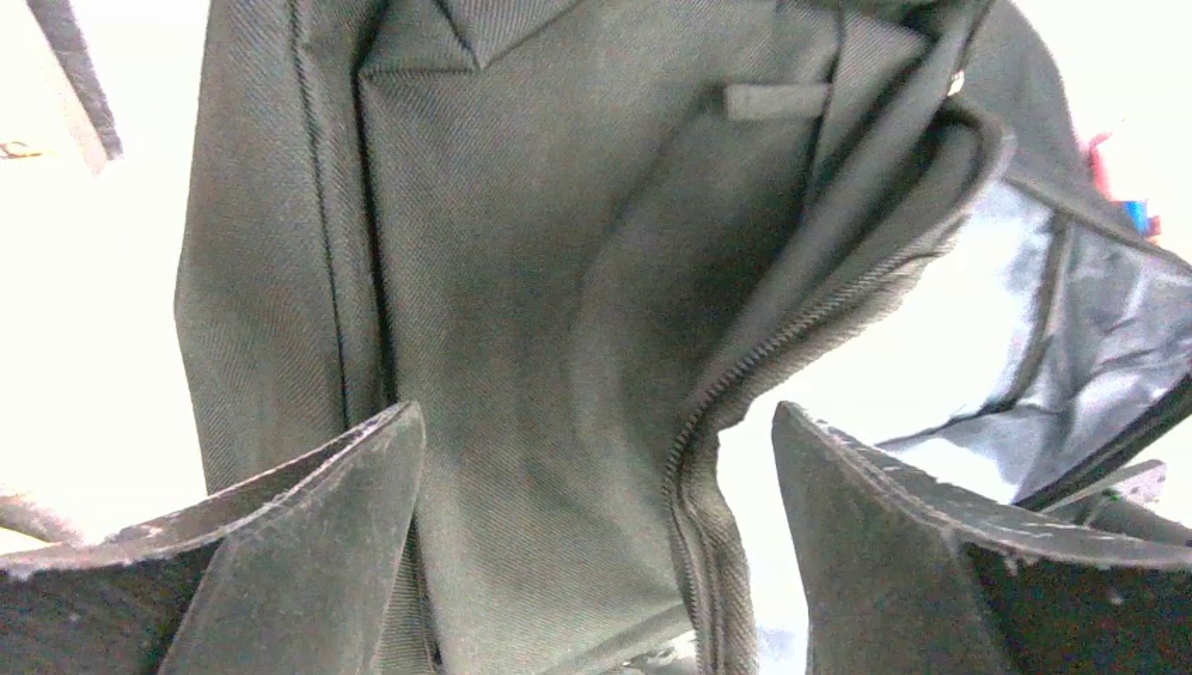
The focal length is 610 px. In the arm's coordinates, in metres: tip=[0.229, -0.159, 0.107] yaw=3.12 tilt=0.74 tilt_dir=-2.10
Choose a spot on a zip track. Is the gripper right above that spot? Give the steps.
Zip track: at (731, 380)
Where the gripper would land: (541, 368)
Error right in the picture ≈ 0.024 m
Error up in the picture ≈ 0.013 m
Picture right, in the arm's axes = (cos(yaw), sin(yaw)) = (cos(3.12), sin(3.12)) = (-1.000, 0.022)
Picture up, in the arm's axes = (-sin(yaw), cos(yaw)) = (-0.022, -1.000)
Move = error right × picture right + error up × picture up = 0.024 × (-1.000, 0.022) + 0.013 × (-0.022, -1.000) = (-0.024, -0.012) m
Target = tip + move = (0.229, -0.159) + (-0.024, -0.012) = (0.205, -0.171) m
Length of the move = √((-0.024)² + (-0.012)²) = 0.027 m
Lined up (within 0.02 m)? 0.027 ≥ 0.02, so no
